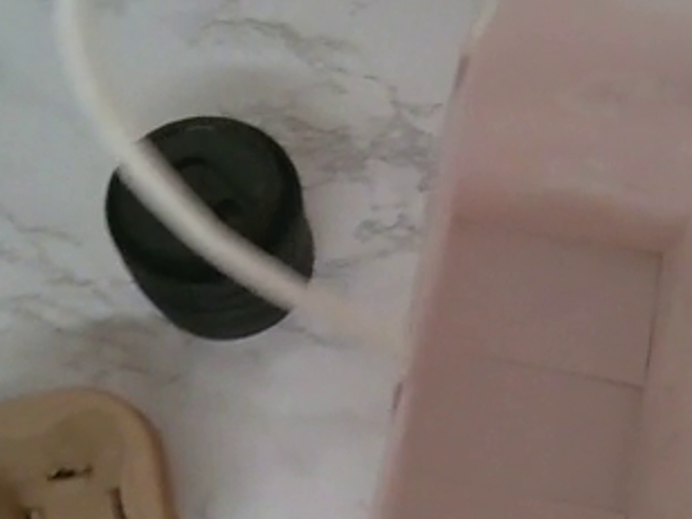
> Looking at this photo, what's the depth of the spot at pixel (284, 430)? [millimetres]
~431 millimetres
> Need depth of the spot at pixel (515, 308) from the camera. [millimetres]
~444 millimetres
> Check which of the spot at pixel (129, 477) and the spot at pixel (517, 250) is farther from the camera.
the spot at pixel (517, 250)
> Taking depth into account, what's the distance between the spot at pixel (129, 477) and the spot at pixel (466, 443)? [millimetres]
~160 millimetres
> Quick one: the spot at pixel (59, 246) or the spot at pixel (39, 481), which is farther out from the camera?
the spot at pixel (59, 246)
> What's the distance from my viewpoint to the spot at pixel (466, 443)? [millimetres]
~422 millimetres
